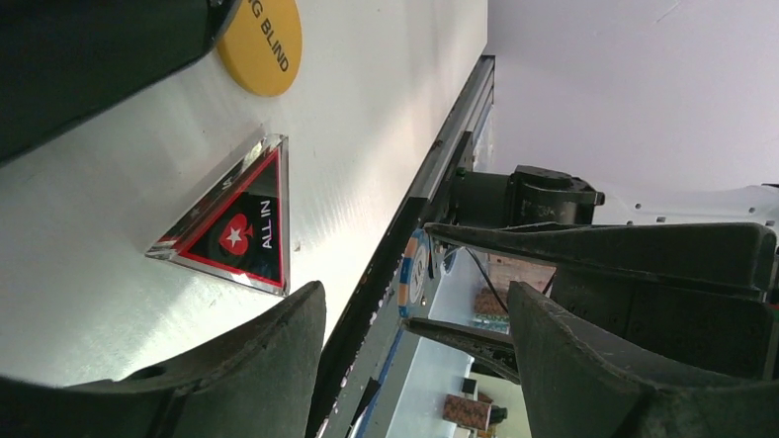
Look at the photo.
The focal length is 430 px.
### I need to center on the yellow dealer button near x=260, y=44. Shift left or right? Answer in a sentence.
The side of the gripper that the yellow dealer button near x=260, y=44 is on is the left.

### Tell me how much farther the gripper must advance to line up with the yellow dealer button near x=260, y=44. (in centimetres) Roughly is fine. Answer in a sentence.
Along the gripper's pointing direction, the yellow dealer button near x=260, y=44 lies ahead of the fingertips by 7 cm.

